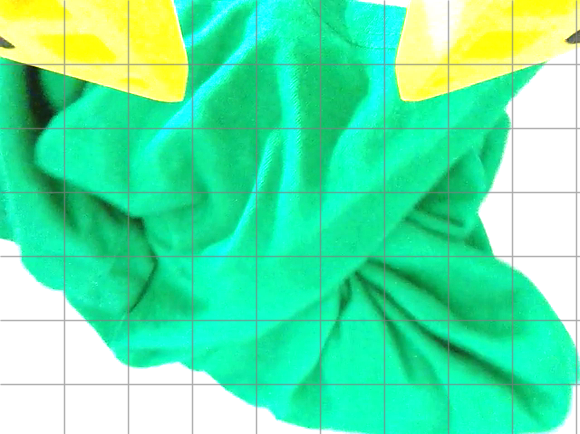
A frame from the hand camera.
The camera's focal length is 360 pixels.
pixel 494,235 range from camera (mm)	143
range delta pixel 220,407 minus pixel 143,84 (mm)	126
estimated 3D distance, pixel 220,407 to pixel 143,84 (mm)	189
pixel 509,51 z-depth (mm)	69
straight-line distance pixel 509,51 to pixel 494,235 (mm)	93
